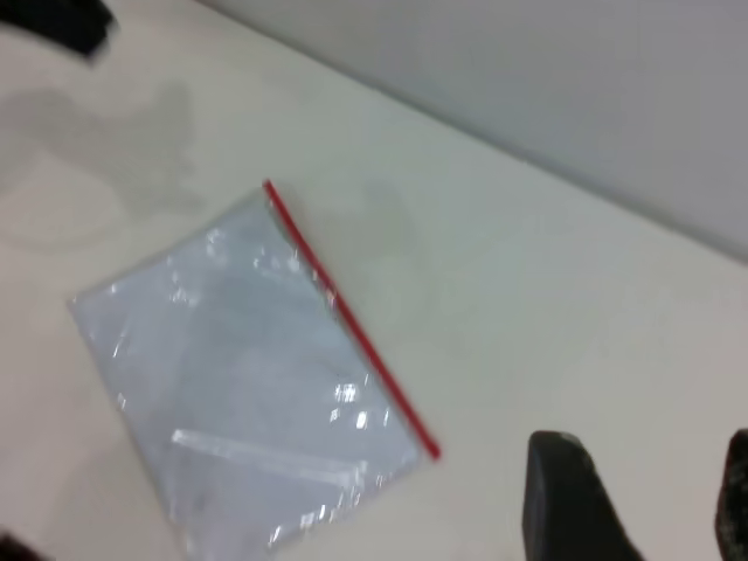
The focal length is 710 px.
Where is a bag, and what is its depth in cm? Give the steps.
Position in the image: (247, 364)
Edge pixels: (164, 251), (323, 519)
Span in the image = sqrt((323 - 164)^2 + (519 - 251)^2) = 312 px
Real span ≈ 30.7 cm
Distance from the camera = focal length * real span / span in the image = 710 * 30.7 / 312 = 69.9 cm
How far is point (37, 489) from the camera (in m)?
0.636
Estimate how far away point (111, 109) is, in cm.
78.9
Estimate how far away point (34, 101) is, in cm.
79.5
